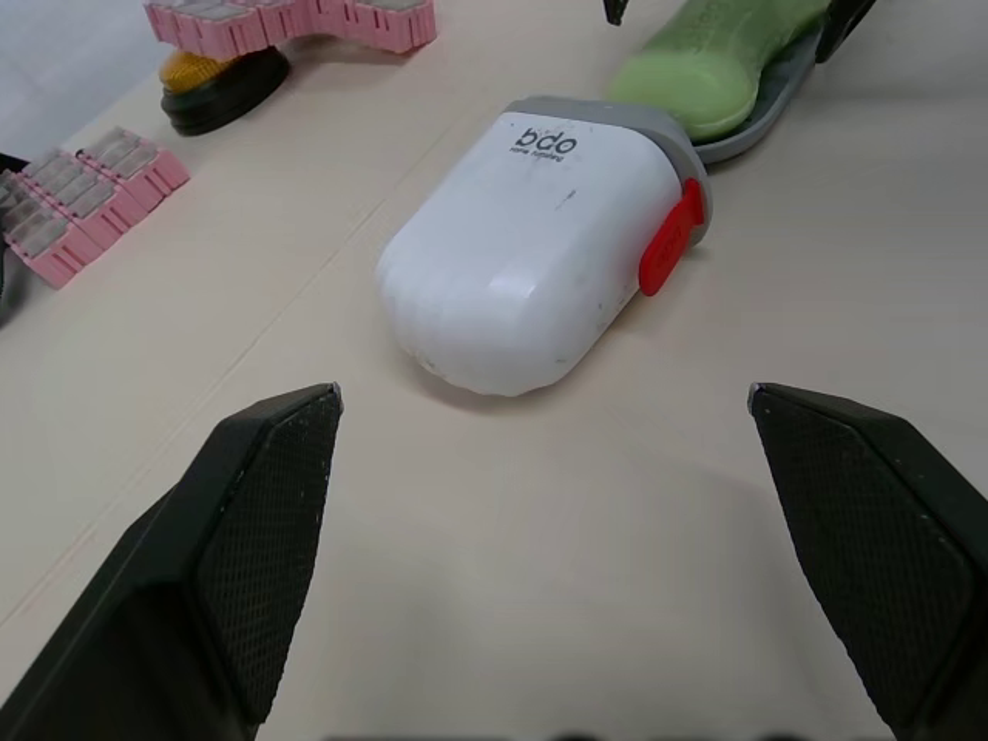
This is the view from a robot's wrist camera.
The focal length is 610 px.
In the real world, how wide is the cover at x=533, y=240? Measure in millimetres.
90 millimetres.
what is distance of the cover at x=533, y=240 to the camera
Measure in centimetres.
14.6 centimetres.
